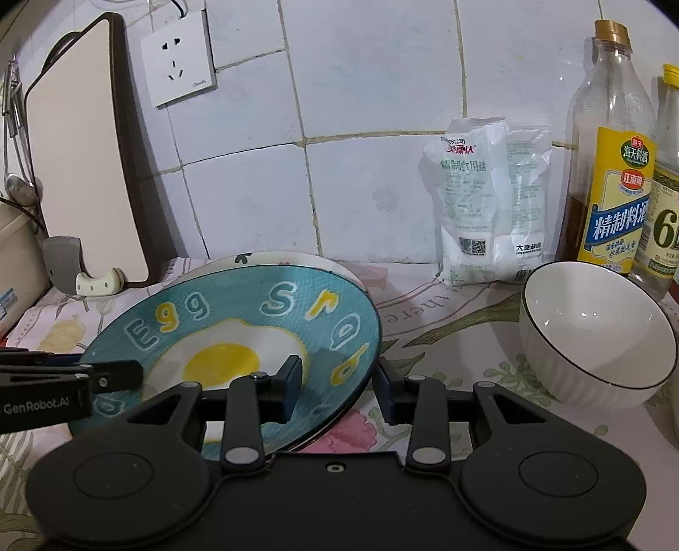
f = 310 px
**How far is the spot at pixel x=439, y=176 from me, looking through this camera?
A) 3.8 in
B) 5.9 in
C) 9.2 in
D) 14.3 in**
C

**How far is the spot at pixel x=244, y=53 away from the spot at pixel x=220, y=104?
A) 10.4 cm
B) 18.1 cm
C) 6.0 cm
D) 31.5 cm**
C

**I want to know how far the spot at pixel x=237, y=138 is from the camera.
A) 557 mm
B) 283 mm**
B

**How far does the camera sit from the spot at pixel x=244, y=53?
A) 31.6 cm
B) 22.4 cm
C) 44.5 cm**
B

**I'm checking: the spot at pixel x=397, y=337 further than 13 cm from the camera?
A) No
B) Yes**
B

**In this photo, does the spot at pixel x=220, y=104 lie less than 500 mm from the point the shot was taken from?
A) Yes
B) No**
A

